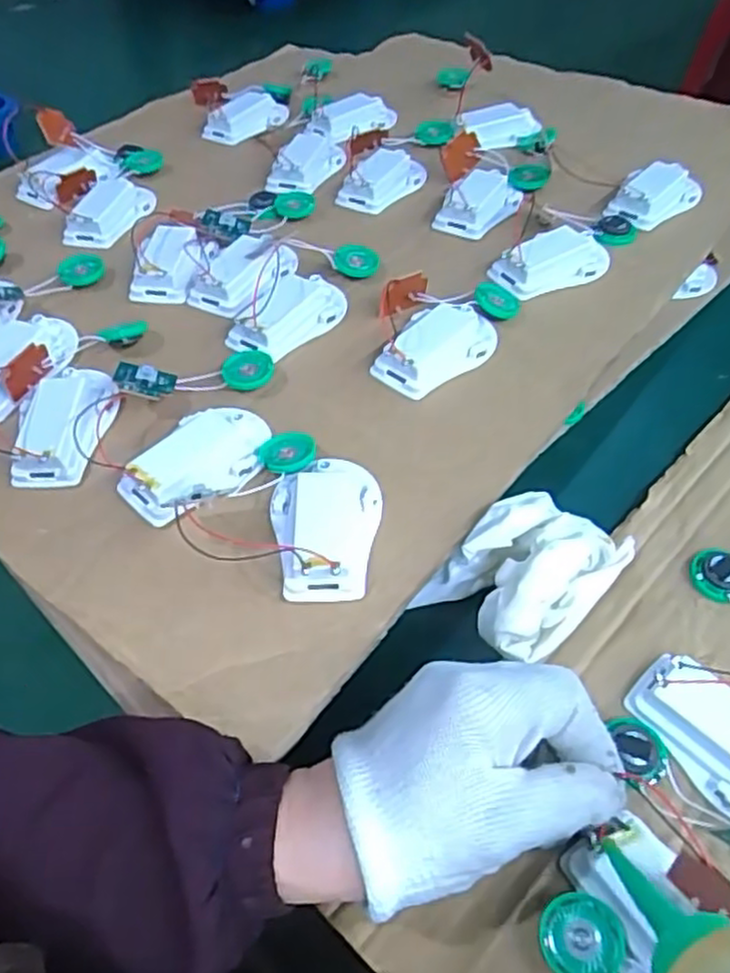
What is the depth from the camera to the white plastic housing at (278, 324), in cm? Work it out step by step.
Edge pixels: (237, 351), (317, 275)
True span across the line of sight ≈ 6.7 cm
Span in pixels = sqrt((317 - 237)^2 + (351 - 275)^2) = 110 px
Focal length ≈ 730 px
Depth = focal length * true span / span in pixels = 730 * 6.7 / 110 = 44.5 cm
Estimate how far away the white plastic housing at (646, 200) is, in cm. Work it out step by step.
Edge pixels: (603, 216), (688, 170)
True span across the line of sight ≈ 6.6 cm
Span in pixels = sqrt((688 - 603)^2 + (216 - 170)^2) = 97 px
Depth = focal length * true span / span in pixels = 730 * 6.6 / 97 = 49.7 cm
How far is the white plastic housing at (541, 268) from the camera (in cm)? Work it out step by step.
Edge pixels: (489, 280), (604, 246)
True span across the line of sight ≈ 7.6 cm
Span in pixels = sqrt((604 - 489)^2 + (280 - 246)^2) = 120 px
Depth = focal length * true span / span in pixels = 730 * 7.6 / 120 = 46.2 cm
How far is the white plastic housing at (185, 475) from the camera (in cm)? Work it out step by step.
Edge pixels: (138, 514), (258, 416)
True span across the line of sight ≈ 7.9 cm
Span in pixels = sqrt((258 - 138)^2 + (514 - 416)^2) = 155 px
Depth = focal length * true span / span in pixels = 730 * 7.9 / 155 = 37.2 cm
